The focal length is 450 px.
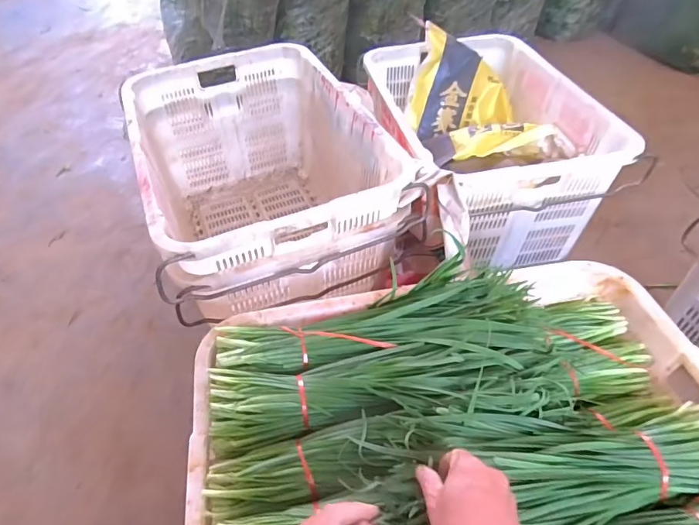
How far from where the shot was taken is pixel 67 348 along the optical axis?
983 millimetres

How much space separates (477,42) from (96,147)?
1.277 m

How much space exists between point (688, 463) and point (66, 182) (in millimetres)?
1586

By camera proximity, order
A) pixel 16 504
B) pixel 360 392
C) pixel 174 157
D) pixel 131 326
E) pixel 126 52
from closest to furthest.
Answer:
pixel 360 392 < pixel 16 504 < pixel 131 326 < pixel 174 157 < pixel 126 52

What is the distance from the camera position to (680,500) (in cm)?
53.1

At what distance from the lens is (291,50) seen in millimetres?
1132

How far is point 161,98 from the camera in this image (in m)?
1.082

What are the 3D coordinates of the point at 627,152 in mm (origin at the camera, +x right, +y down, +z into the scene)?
(545, -218, 938)

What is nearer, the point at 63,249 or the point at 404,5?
the point at 63,249

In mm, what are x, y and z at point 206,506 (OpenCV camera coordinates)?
(-162, 274, 497)

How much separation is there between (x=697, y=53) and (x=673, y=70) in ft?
0.370

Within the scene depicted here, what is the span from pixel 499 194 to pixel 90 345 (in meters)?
0.951

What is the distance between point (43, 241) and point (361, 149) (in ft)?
3.017

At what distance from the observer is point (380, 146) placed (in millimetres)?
867

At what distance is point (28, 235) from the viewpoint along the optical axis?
1201 mm

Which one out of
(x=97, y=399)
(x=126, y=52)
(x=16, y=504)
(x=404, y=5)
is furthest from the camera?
(x=126, y=52)

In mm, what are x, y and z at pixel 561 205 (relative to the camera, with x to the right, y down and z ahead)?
(458, -124, 1022)

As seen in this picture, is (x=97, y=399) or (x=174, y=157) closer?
(x=97, y=399)

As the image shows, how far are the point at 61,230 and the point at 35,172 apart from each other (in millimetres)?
349

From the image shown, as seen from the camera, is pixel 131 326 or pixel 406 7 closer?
pixel 131 326

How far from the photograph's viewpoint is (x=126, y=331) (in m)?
1.016

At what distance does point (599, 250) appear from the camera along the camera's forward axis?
1221 mm

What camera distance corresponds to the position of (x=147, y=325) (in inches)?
40.86
